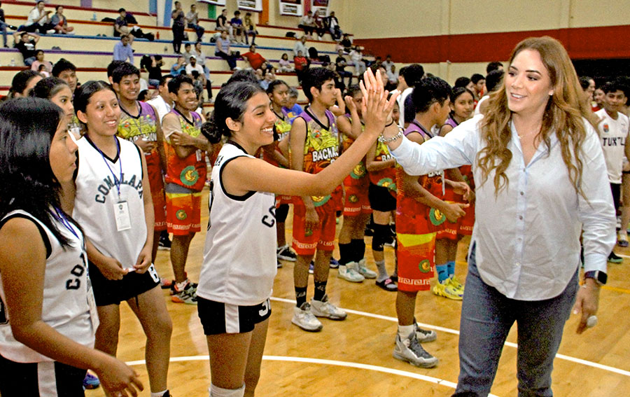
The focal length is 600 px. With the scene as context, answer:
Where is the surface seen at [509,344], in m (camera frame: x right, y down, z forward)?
(1.43, 1.08, 4.42)

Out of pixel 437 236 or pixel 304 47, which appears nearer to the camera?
pixel 437 236

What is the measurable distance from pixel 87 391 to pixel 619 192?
5.96m

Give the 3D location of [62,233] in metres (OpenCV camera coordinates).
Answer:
(-0.83, 0.11, 1.97)

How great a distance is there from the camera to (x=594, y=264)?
7.77 ft

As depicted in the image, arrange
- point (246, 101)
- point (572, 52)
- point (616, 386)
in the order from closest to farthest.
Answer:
point (246, 101) → point (616, 386) → point (572, 52)

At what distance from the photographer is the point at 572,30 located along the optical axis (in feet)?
57.7

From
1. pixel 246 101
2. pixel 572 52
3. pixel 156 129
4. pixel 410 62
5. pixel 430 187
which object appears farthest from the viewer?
pixel 410 62

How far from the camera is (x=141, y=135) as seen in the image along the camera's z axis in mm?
5141

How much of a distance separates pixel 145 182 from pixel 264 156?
9.58 ft

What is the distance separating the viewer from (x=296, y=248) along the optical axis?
4781 mm

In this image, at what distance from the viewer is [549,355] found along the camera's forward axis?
248 centimetres

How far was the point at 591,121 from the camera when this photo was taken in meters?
2.44

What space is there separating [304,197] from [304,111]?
789mm

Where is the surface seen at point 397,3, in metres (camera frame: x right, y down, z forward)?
(2.99, -7.07, 21.77)

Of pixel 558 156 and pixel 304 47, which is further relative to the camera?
pixel 304 47

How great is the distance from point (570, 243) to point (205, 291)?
1584mm

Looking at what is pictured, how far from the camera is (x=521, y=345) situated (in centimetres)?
255

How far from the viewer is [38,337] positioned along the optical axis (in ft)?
6.10

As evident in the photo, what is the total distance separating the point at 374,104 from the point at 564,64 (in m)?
0.82

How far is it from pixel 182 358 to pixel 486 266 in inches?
98.2

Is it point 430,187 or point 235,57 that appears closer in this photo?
point 430,187

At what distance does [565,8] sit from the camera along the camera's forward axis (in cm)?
1766
